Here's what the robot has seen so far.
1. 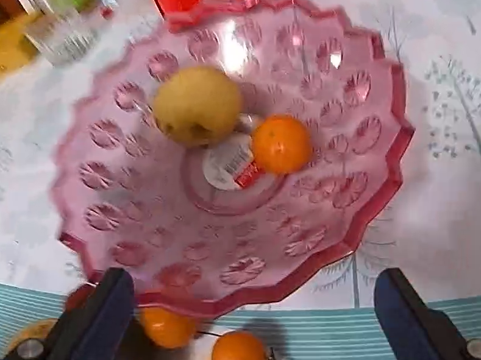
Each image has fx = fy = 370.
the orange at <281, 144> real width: 45 mm
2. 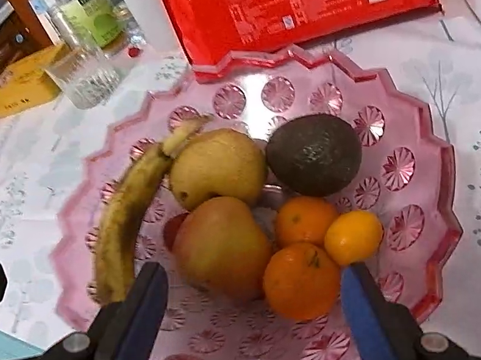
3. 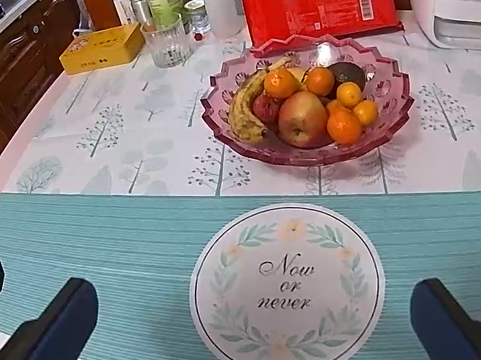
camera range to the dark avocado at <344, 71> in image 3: 487 mm
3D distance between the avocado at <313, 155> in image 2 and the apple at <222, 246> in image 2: 81 mm
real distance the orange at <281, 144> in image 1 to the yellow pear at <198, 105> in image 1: 70 mm
